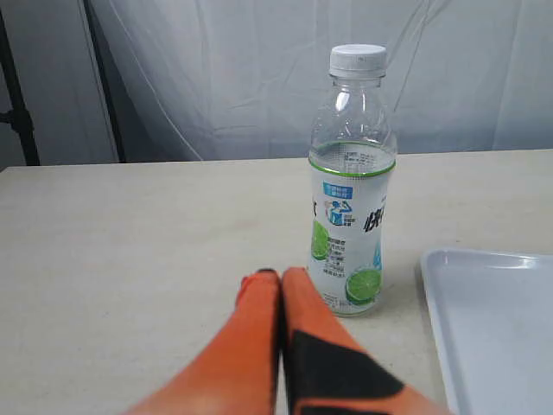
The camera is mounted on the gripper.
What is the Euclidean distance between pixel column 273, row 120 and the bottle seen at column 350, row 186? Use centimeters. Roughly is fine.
47cm
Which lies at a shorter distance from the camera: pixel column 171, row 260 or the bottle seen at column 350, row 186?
The bottle seen at column 350, row 186
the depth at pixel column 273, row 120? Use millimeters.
774mm
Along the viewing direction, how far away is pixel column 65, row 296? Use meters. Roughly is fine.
0.42m
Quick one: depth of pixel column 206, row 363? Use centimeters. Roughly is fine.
7cm
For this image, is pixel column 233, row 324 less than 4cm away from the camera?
No
